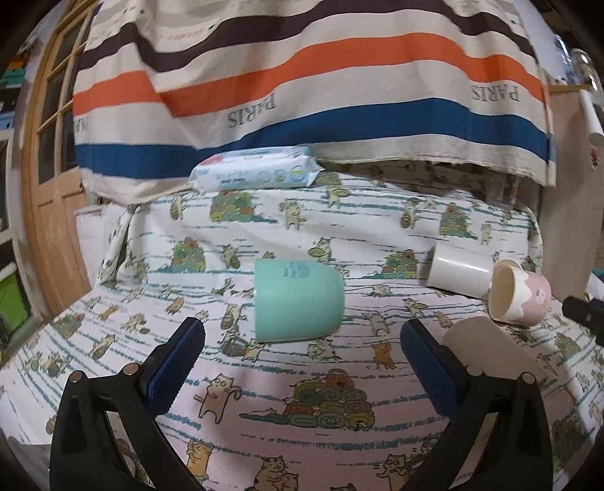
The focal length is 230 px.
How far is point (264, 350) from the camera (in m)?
0.23
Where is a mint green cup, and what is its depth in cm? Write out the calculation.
Pixel: (298, 297)
Endpoints: (254, 300), (344, 300)
Size in pixels = 344 − 254 = 90 px
Physical size ≈ 8.6 cm
Distance = focal length × physical size / size in pixels = 230 × 8.6 / 90 = 22.0 cm
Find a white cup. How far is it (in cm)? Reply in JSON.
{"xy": [464, 271], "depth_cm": 29.9}
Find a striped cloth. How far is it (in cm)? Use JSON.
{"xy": [177, 84], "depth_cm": 29.3}
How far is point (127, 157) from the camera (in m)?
0.30
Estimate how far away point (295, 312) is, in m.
0.21
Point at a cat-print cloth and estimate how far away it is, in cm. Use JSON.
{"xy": [336, 411], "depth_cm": 15.8}
